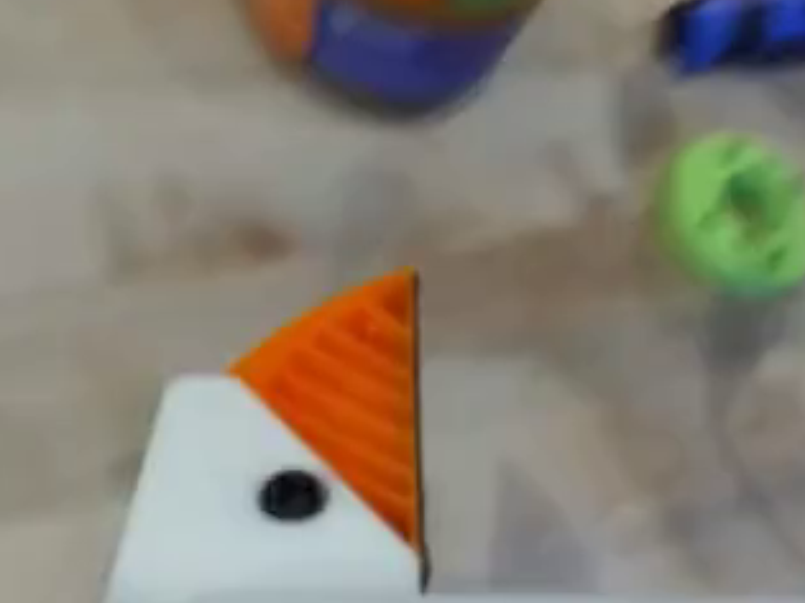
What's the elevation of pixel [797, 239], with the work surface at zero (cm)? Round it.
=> roughly 2 cm
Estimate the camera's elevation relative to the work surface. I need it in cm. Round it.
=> roughly 35 cm
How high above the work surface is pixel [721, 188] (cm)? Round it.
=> roughly 2 cm
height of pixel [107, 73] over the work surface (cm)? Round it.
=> roughly 0 cm
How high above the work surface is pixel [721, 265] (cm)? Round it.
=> roughly 2 cm
